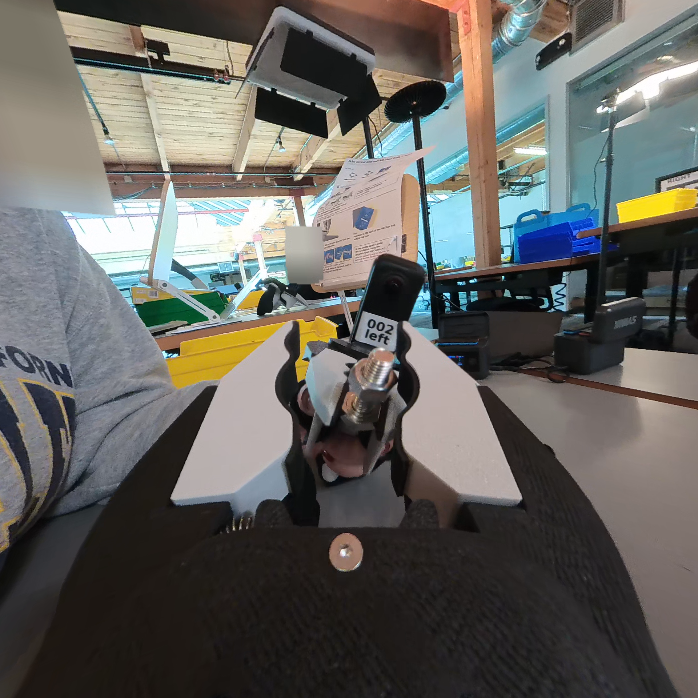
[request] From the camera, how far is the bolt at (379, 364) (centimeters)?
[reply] About 10.5 cm from the camera.
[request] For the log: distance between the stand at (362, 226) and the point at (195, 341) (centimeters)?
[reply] My estimate is 45.9 cm.
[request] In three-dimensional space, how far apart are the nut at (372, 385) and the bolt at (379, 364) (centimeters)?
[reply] Looks like 0.9 cm.
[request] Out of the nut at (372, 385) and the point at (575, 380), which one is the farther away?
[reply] The point at (575, 380) is more distant.
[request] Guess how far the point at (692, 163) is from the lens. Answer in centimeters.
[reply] Roughly 239.7 cm from the viewpoint.
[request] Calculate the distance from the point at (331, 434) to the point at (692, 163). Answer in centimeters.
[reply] They're about 390.6 cm apart.
